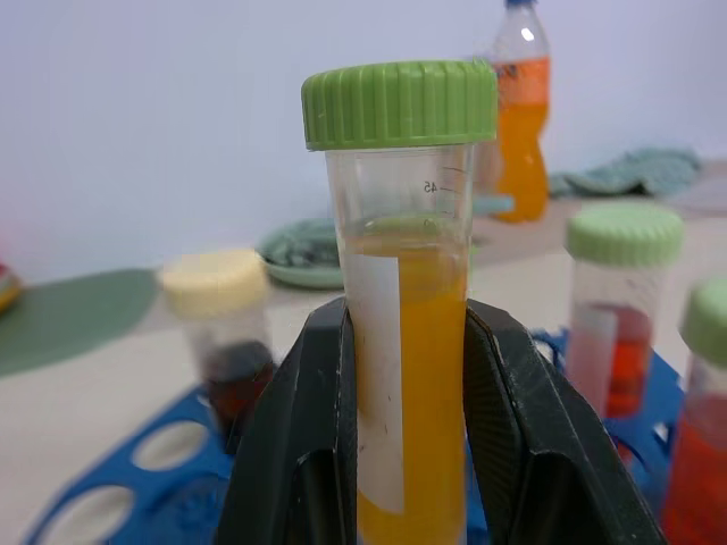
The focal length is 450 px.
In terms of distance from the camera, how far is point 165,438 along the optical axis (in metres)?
0.18

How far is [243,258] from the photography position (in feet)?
0.47

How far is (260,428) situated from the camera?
0.06 meters

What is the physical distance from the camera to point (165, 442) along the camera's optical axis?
17.6cm

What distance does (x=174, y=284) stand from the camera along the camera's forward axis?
0.14 meters

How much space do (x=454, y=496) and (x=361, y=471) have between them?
0.02 metres

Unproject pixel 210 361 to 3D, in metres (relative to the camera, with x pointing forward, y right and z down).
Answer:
(0.147, -0.050, 0.029)

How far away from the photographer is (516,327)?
7.8 cm

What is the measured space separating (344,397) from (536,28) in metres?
0.52

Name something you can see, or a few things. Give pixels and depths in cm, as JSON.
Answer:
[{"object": "yellow tube", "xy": [402, 342], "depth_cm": 8.1}, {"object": "cream cap", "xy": [214, 284], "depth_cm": 13.4}]

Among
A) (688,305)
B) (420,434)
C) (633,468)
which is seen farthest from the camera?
(633,468)

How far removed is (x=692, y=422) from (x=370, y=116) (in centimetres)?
11.1

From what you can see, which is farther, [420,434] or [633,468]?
[633,468]

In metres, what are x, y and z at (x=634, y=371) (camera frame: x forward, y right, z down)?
(0.154, 0.094, 0.034)

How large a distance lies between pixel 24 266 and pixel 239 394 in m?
0.47

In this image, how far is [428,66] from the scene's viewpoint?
0.07 meters

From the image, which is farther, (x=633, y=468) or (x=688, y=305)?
(x=633, y=468)

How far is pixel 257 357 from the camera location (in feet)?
0.49
